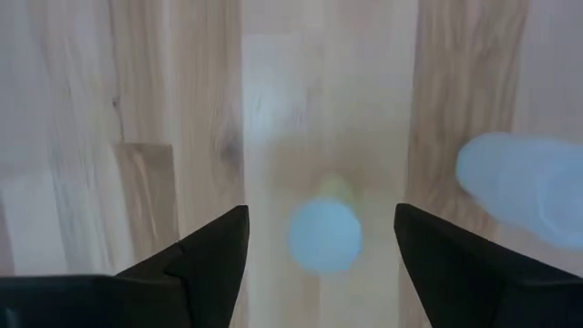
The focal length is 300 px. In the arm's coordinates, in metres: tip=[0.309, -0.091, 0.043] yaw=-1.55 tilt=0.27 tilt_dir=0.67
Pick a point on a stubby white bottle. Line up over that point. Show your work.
Stubby white bottle: pixel (524, 186)
Going straight down, the gripper lands at: (321, 218)
Gap right in the image ≈ 0.064 m
Gap up in the image ≈ 0.016 m
Image right, in the arm's axes = (cos(yaw), sin(yaw)) = (cos(-1.55), sin(-1.55)) = (0.021, -1.000)
Image up, in the arm's axes = (-sin(yaw), cos(yaw)) = (1.000, 0.021)
Move = gap right * image right + gap up * image up = 0.064 * (0.021, -1.000) + 0.016 * (1.000, 0.021) = (0.017, -0.064) m
New position = tip + move = (0.309, -0.091) + (0.017, -0.064) = (0.326, -0.155) m
Length of the move = sqrt(0.017^2 + (-0.064)^2) = 0.066 m
Already lined up (within 0.02 m)? 0.066 >= 0.02, so no
